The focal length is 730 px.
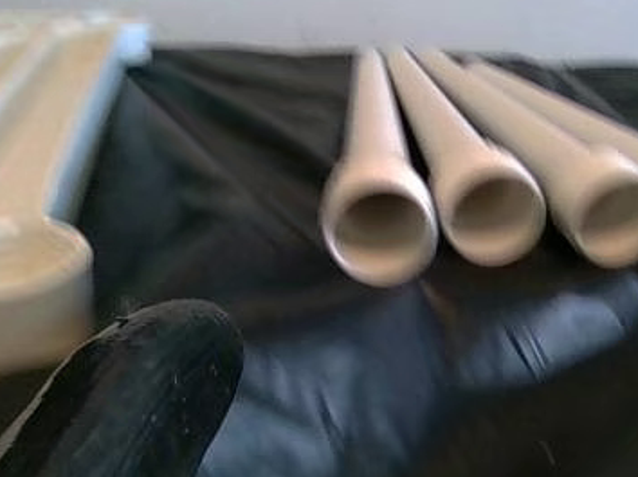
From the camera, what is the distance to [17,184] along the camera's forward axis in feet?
1.032

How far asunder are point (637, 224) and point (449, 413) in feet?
0.566

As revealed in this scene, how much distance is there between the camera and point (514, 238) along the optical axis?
0.337m

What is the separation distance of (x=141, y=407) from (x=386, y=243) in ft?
0.862

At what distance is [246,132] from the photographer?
0.506m

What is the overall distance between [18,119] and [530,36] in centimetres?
61.9

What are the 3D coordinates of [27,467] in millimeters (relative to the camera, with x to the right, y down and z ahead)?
(-25, 20, 63)

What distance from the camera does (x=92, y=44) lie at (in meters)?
0.662

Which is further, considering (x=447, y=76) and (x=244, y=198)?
(x=447, y=76)

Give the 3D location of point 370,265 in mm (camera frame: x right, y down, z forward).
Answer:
(23, 12, 315)

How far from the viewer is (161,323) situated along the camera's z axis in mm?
87

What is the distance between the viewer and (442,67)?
2.074 ft

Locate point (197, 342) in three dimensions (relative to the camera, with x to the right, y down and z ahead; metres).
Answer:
(-0.015, 0.013, 0.088)

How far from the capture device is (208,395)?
0.090 m

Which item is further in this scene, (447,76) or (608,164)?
(447,76)

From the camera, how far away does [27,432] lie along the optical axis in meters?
0.068

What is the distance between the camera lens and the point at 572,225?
1.093ft

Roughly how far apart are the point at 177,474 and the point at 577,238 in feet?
0.947
